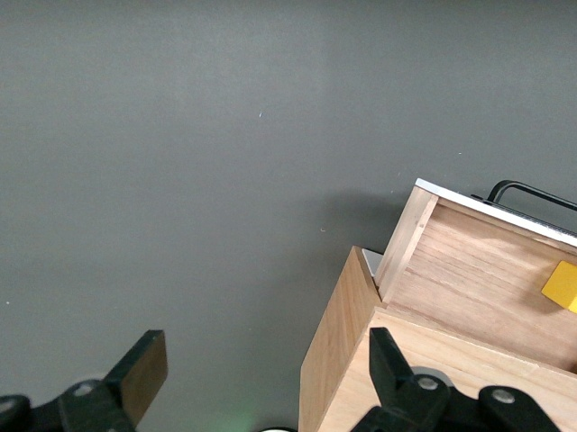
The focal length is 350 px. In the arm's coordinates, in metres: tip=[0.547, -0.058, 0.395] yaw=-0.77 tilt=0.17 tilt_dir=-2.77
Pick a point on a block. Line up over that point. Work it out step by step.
Block: pixel (560, 288)
Where the gripper would land: (302, 197)
Error right in the image ≈ 0.314 m
Error up in the image ≈ -0.085 m
Image right, in the arm's axes = (cos(yaw), sin(yaw)) = (cos(-0.77), sin(-0.77)) = (0.718, -0.696)
Image up, in the arm's axes = (-sin(yaw), cos(yaw)) = (0.696, 0.718)
Move = error right * image right + error up * image up = 0.314 * (0.718, -0.696) + (-0.085) * (0.696, 0.718) = (0.166, -0.280) m
Target = tip + move = (0.547, -0.058) + (0.166, -0.280) = (0.713, -0.338) m
Distance to move = sqrt(0.166^2 + (-0.280)^2) = 0.326 m
Lined up to begin with (within 0.02 m)? 0.326 >= 0.02, so no
